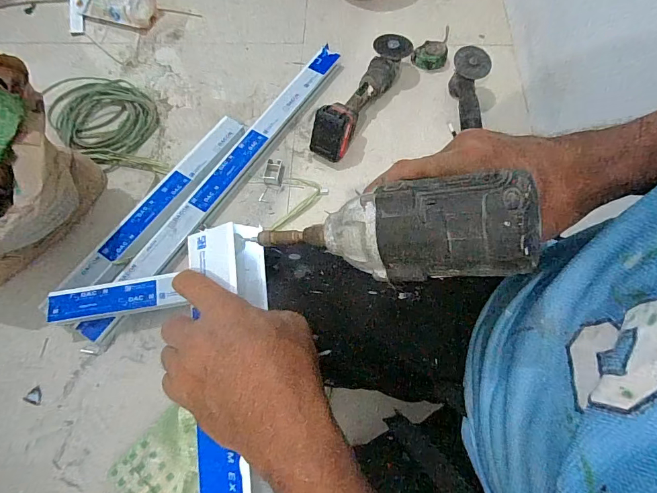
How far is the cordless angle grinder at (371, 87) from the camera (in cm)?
94.0
